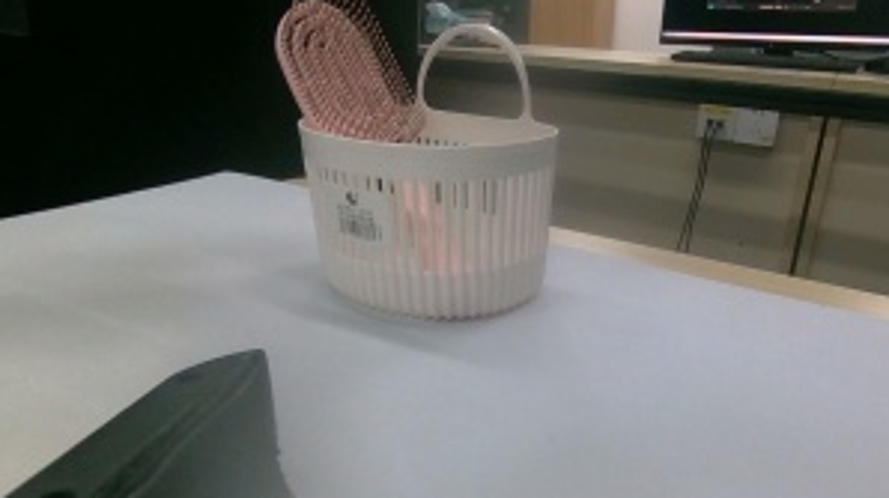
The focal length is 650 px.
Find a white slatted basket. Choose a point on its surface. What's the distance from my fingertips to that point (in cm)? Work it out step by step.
Where the fingertips would meet: pixel (581, 364), depth ≈ 11.2 cm
White slatted basket: pixel (431, 219), depth ≈ 34.4 cm
Forward = object depth − fingertip depth = 34.4 − 11.2 = 23.2 cm
Right of the fingertips ≈ -6.1 cm
Down from the fingertips ≈ -6.3 cm
Total distance = √(forward² + right² + down²) = √(23.2² + (-6.1)² + (-6.3)²) = 24.8 cm
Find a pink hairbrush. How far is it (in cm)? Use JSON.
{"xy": [341, 64], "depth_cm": 39.8}
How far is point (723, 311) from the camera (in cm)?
39.8
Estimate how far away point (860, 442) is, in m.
0.28
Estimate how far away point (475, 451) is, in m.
0.27
